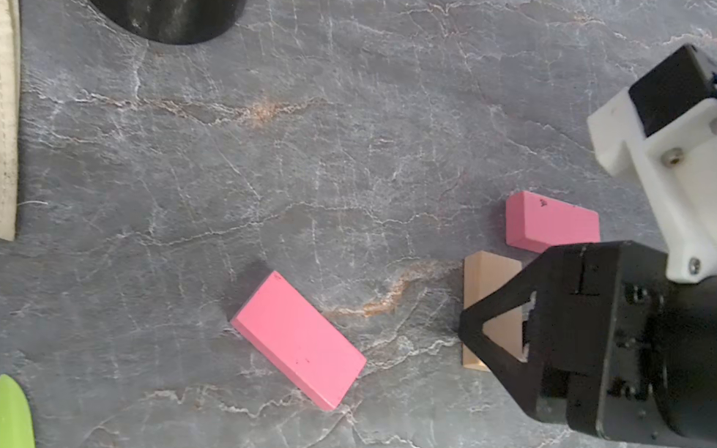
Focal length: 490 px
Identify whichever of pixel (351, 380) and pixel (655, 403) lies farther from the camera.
pixel (351, 380)
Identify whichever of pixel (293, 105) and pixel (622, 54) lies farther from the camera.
pixel (622, 54)
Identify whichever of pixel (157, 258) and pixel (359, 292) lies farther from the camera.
pixel (359, 292)
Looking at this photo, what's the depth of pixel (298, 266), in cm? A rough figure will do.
approximately 24 cm
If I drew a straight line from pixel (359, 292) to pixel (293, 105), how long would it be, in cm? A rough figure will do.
approximately 10 cm
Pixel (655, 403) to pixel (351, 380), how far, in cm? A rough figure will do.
approximately 11 cm
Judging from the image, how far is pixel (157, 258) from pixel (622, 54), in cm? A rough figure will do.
approximately 38 cm
